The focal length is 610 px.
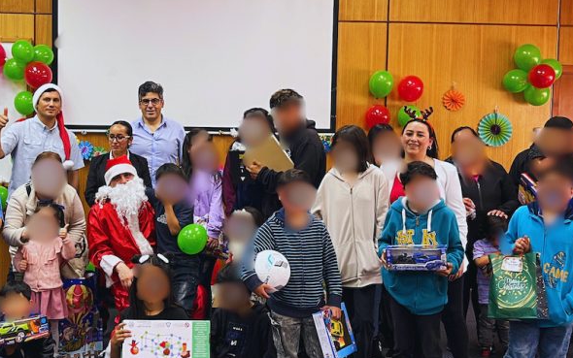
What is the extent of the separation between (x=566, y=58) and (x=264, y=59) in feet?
9.12

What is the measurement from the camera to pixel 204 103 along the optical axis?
525 cm

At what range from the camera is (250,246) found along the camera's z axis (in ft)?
10.3

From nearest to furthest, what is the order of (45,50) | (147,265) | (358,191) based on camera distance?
(147,265), (358,191), (45,50)

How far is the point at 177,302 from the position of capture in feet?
11.1

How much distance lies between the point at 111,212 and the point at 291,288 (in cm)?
105

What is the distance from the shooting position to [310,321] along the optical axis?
3.12 meters

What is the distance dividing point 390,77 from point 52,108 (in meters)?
2.85

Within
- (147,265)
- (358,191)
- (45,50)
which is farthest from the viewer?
(45,50)

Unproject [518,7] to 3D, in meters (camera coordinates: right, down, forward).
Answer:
(2.07, -1.56, 5.68)

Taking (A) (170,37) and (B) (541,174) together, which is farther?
(A) (170,37)

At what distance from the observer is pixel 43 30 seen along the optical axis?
496cm

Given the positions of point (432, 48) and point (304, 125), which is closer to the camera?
point (304, 125)

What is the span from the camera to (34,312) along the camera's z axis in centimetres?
334

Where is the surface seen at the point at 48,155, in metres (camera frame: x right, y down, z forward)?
(-1.37, -0.13, 3.41)

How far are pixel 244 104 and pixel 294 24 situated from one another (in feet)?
2.70

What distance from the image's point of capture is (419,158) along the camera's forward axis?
3515 mm

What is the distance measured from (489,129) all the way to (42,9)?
4.07m

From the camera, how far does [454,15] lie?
5.59 metres

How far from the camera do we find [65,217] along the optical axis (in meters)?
3.52

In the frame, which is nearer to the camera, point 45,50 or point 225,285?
point 225,285

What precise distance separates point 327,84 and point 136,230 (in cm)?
264

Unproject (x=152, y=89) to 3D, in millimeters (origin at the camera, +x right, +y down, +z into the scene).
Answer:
(-926, -618, 4158)
